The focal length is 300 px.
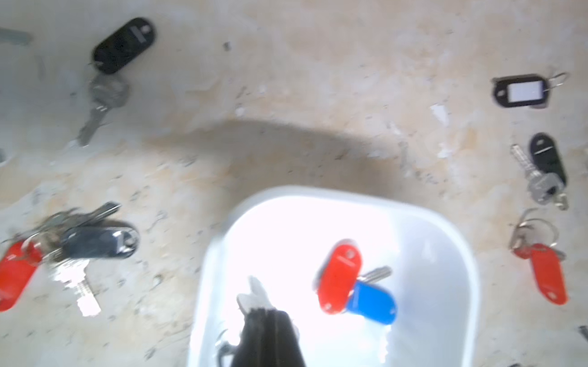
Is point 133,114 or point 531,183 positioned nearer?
point 133,114

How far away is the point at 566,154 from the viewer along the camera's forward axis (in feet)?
0.889

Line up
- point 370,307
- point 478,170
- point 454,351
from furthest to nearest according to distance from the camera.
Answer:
point 478,170 → point 370,307 → point 454,351

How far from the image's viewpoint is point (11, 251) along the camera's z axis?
0.200m

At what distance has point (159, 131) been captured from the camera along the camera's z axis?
21.0 centimetres

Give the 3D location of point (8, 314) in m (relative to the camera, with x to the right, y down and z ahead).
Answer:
(-0.196, 0.084, 0.204)

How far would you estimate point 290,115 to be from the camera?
22.6 cm

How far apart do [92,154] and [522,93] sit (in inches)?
13.37

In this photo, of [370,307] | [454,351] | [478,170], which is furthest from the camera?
[478,170]

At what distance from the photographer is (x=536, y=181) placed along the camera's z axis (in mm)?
267

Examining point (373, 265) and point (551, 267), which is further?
point (551, 267)

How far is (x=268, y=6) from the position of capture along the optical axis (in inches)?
8.50

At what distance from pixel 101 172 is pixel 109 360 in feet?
0.408

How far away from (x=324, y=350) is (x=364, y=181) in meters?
0.124

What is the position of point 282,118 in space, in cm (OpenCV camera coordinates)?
(-0.9, -4.6, 22.5)

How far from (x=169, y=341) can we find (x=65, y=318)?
73 millimetres

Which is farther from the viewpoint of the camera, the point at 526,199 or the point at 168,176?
the point at 526,199

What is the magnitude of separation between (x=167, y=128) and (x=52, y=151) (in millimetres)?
79

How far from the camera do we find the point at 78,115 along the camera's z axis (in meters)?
0.200

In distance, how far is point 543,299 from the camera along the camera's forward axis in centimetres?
27.7

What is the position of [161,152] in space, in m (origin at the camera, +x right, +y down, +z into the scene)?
(-0.096, -0.021, 0.212)

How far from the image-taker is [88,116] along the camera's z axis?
0.201 meters

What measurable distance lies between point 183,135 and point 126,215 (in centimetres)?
6.6
